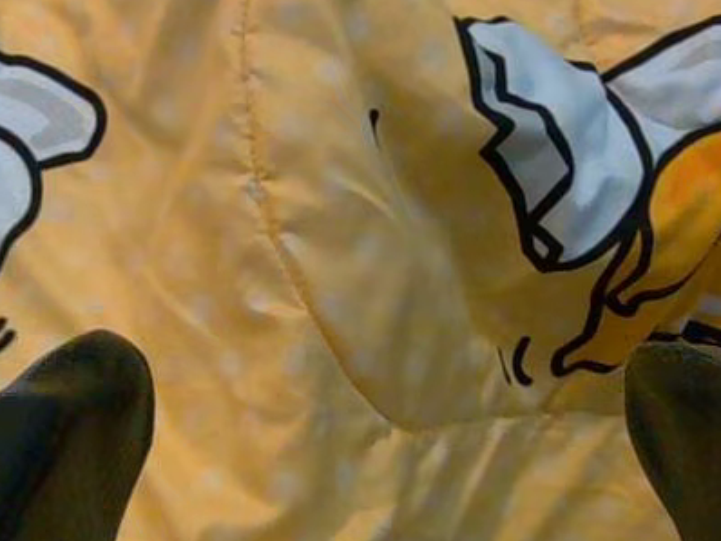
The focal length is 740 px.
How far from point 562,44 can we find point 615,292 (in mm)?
113

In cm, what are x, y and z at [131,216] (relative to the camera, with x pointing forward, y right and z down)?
(31.5, -9.9, -2.3)

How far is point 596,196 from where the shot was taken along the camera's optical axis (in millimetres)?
307

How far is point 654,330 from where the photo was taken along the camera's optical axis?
335 millimetres

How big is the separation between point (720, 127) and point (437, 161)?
0.385 feet

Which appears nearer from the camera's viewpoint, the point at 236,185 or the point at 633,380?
the point at 633,380

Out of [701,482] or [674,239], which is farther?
[674,239]

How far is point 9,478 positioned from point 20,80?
330mm

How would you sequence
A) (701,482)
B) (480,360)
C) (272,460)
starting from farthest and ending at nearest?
(480,360), (272,460), (701,482)

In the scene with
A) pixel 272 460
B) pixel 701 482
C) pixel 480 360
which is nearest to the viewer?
pixel 701 482

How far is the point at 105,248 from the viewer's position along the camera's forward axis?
0.311m

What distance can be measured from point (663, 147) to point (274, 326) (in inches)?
7.04

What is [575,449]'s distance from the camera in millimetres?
350

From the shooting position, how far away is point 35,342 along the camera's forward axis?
0.293m

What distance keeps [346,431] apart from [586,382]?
5.32 inches

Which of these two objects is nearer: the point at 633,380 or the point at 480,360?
the point at 633,380

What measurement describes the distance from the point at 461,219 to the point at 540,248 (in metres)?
0.035

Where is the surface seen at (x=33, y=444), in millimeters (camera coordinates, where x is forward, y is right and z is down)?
(69, -32, 17)

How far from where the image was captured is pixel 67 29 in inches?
13.78

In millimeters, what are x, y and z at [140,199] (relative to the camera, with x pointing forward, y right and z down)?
(317, -96, -30)

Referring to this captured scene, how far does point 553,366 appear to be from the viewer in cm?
34.1

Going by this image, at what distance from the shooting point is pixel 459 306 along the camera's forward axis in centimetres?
32.4

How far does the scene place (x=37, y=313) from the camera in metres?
0.299
